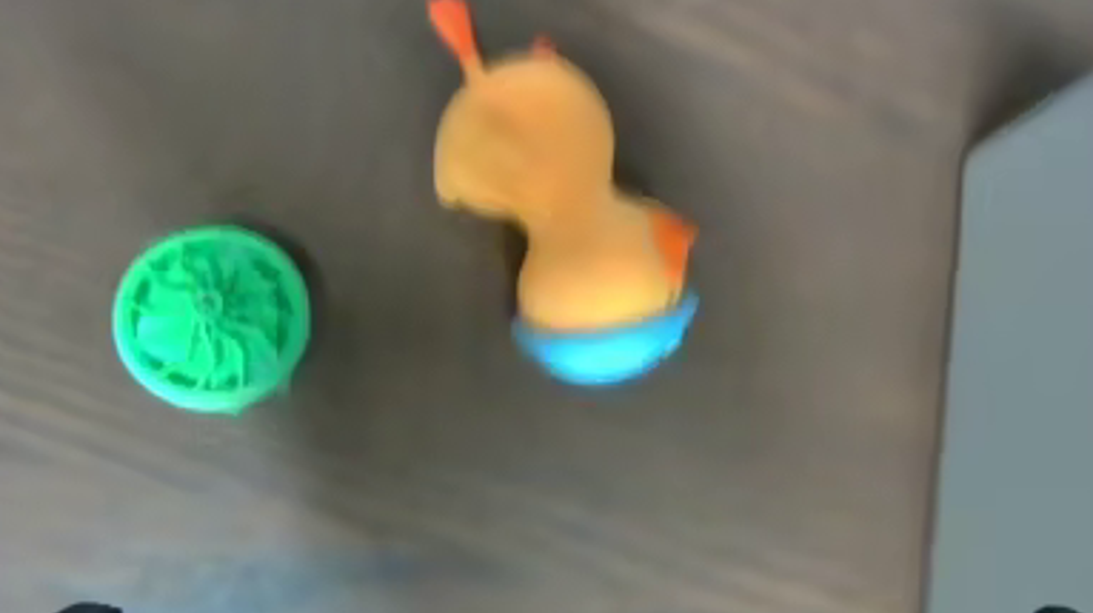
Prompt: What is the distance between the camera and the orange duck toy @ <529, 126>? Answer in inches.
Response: That's 10.2 in.

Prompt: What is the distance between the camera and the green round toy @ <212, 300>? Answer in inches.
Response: That's 9.9 in.

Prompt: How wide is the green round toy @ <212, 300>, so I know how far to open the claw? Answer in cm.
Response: Maybe 5.2 cm.

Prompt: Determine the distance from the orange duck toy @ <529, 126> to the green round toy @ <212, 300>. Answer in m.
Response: ~0.099 m

